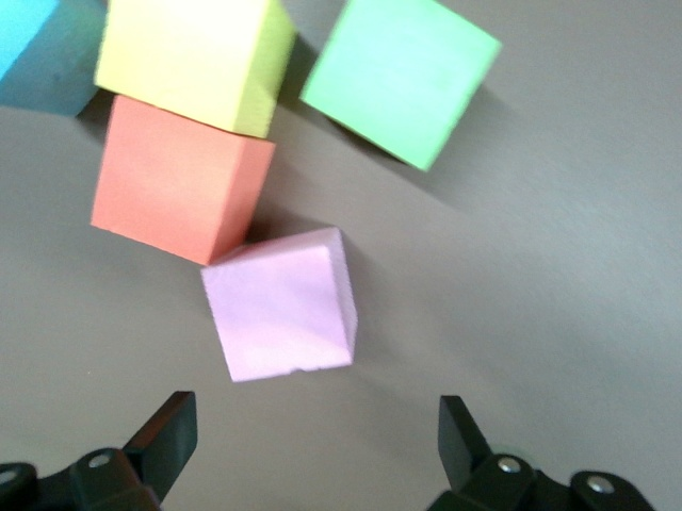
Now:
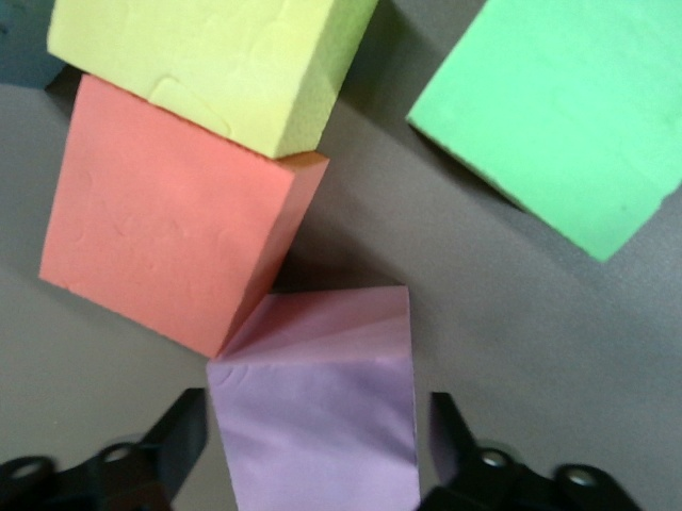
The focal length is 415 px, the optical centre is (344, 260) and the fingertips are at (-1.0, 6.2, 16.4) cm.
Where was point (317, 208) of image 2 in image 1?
[276, 183]
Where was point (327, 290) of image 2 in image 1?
[284, 236]
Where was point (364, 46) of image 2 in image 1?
[292, 70]
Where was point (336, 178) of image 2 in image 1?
[285, 161]
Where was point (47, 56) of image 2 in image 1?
[79, 94]
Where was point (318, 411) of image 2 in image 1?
[275, 294]
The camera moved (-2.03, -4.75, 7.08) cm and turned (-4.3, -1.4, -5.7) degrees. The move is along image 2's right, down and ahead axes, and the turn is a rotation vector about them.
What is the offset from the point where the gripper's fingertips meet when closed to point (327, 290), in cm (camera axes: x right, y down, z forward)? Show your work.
Match in image 1: (284, 236)
Lens distortion: small
Without the rotation = (284, 236) rotated by (4.3, 1.4, 5.7) degrees = (298, 199)
Disparity in y = 199 - 290 = -91 px
Pixels from centre = 199 - 260 = -61 px
Depth = (focal length * move down - pixels from centre * move ahead) / disparity = (415 * (-4.75) - (-61) * 7.08) / (-91) = (-1971.25 - (-431.88)) / (-91) = -1539.37 / (-91) = 16.9 cm
Right of the camera = (x - centre x) * depth / focal length = (327 - 344) * 16.9 / 415 = -0.7 cm
Down from the camera = (y - centre y) * depth / focal length = (290 - 260) * 16.9 / 415 = 1.2 cm
From the fingertips = (right, down, depth) - fingertips = (-0.7, 1.2, 16.9) - (-1.0, 6.2, 16.4) = (0.3, -5.0, 0.5) cm
Between the fingers? no
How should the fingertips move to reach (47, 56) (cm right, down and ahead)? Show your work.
Match in image 1: (79, 94)
Lens distortion: small
Without the rotation = (79, 94) rotated by (4.3, 1.4, 5.7) degrees = (103, 34)
Disparity in x = 103 - 47 = 56 px
Pixels from centre = 103 - 344 = -241 px
Depth = (focal length * move right - pixels from centre * move ahead) / disparity = (415 * (-2.03) - (-241) * 7.08) / 56 = (-842.45 - (-1706.28)) / 56 = 863.83 / 56 = 15.4 cm
Right of the camera = (x - centre x) * depth / focal length = (47 - 344) * 15.4 / 415 = -11.0 cm
Down from the camera = (y - centre y) * depth / focal length = (56 - 260) * 15.4 / 415 = -7.6 cm
From the fingertips = (right, down, depth) - fingertips = (-11.0, -7.6, 15.4) - (-1.0, 6.2, 16.4) = (-10.0, -13.8, -1.0) cm
Between the fingers? no
